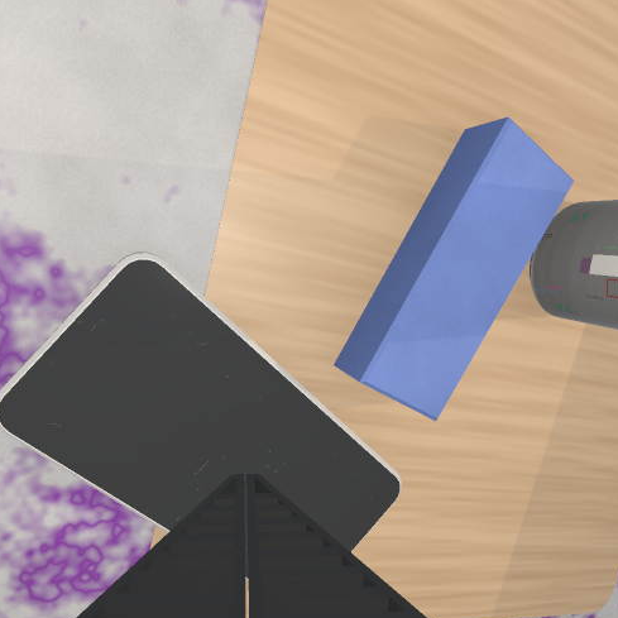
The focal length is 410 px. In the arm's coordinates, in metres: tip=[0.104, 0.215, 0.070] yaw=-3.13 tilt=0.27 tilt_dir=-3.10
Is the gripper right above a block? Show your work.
Block: pixel (455, 267)
Going straight down, the gripper lands at: (223, 438)
Gap right in the picture ≈ 0.085 m
Gap up in the picture ≈ 0.061 m
Picture right, in the arm's axes = (cos(yaw), sin(yaw)) = (cos(-3.13), sin(-3.13)) = (-1.000, -0.012)
Picture up, in the arm's axes = (-sin(yaw), cos(yaw)) = (0.012, -1.000)
Move = gap right · picture right + gap up · picture up = 0.085 · (-1.000, -0.012) + 0.061 · (0.012, -1.000) = (-0.084, -0.062) m
Target = tip + move = (0.104, 0.215) + (-0.084, -0.062) = (0.020, 0.153) m
Length of the move = √((-0.084)² + (-0.062)²) = 0.104 m
Lined up (within 0.02 m)? 0.104 ≥ 0.02, so no
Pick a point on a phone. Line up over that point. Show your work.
Phone: pixel (185, 410)
Going straight down, the gripper lands at: (223, 438)
Gap right in the picture ≈ -0.013 m
Gap up in the picture ≈ 0.013 m
Picture right, in the arm's axes = (cos(yaw), sin(yaw)) = (cos(-3.13), sin(-3.13)) = (-1.000, -0.012)
Picture up, in the arm's axes = (-sin(yaw), cos(yaw)) = (0.012, -1.000)
Move = gap right · picture right + gap up · picture up = -0.013 · (-1.000, -0.012) + 0.013 · (0.012, -1.000) = (0.013, -0.013) m
Target = tip + move = (0.104, 0.215) + (0.013, -0.013) = (0.117, 0.202) m
Length of the move = √(0.013² + (-0.013)²) = 0.018 m
Lined up to begin with (within 0.02 m)? 0.018 < 0.02, so yes
